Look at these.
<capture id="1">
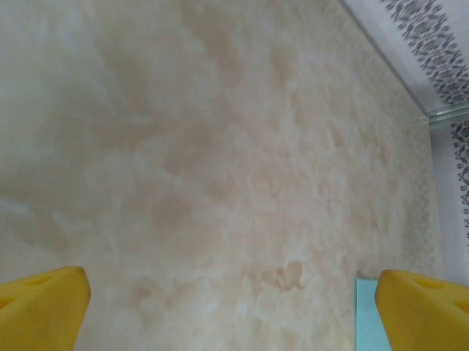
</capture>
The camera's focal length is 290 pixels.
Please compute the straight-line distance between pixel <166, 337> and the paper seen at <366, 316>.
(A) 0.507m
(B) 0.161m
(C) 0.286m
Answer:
(C)
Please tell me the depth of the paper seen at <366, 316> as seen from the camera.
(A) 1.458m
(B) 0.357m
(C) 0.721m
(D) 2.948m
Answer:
(B)
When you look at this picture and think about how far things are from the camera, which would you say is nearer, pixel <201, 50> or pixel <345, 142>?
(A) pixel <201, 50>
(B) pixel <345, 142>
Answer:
(A)
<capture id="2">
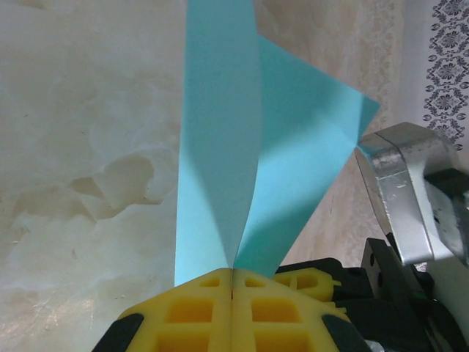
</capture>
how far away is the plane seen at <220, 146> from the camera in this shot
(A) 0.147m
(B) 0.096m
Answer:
(B)
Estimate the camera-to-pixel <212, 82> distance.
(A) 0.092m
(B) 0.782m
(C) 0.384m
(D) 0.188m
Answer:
(A)
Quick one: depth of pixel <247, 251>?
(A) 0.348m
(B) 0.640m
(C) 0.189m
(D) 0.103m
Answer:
(D)
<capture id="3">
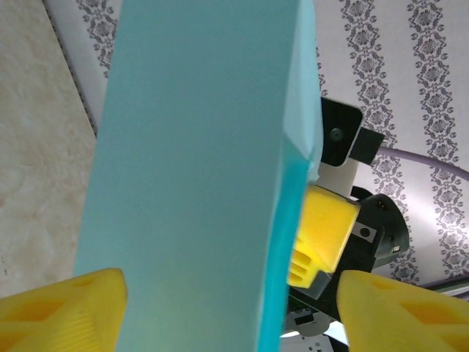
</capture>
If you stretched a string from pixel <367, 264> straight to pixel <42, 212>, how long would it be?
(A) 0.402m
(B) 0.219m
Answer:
(A)
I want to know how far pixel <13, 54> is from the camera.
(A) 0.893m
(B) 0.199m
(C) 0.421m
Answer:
(C)
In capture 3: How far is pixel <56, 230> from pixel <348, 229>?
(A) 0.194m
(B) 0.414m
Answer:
(B)
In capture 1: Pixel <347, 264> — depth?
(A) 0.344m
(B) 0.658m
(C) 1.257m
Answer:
(A)
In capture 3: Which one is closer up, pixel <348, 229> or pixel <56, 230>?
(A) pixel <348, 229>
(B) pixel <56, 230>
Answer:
(A)
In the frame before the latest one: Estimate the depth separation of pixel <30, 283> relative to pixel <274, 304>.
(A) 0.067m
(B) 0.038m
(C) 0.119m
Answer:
(B)
